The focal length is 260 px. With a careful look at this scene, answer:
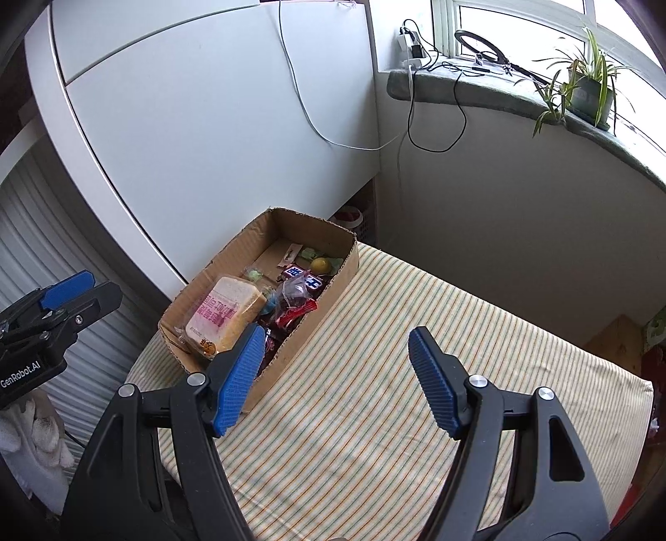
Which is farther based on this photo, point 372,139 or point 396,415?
point 372,139

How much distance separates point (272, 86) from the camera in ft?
1.070

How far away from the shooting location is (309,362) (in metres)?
0.281

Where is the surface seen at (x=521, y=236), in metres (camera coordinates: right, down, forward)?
(0.499, -0.075, 0.552)

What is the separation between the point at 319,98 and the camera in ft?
1.369

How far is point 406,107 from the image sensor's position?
525 millimetres

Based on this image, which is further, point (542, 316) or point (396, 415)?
point (542, 316)

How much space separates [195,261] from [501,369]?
1.475 ft

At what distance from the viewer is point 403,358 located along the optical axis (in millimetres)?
271

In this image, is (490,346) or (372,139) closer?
(490,346)

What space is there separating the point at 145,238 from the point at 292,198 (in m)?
0.295

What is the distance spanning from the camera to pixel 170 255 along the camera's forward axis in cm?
31.4

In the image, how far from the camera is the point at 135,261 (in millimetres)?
261

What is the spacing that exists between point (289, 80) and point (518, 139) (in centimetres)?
47.9

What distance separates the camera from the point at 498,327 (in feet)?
0.896

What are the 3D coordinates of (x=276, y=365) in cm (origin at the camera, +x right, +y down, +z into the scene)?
(-6.1, 10.7, 25.3)

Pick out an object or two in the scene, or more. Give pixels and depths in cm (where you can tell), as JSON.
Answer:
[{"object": "yellow candy", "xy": [321, 264], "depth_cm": 33.8}, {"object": "wrapped sandwich", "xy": [225, 312], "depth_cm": 27.4}, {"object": "potted plant", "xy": [587, 92]}, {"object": "striped tablecloth", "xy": [374, 388], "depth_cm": 25.3}, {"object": "windowsill", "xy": [500, 92], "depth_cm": 36.5}, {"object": "open cardboard box", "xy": [329, 287], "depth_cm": 27.5}]

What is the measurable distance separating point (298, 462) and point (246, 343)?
20.8cm
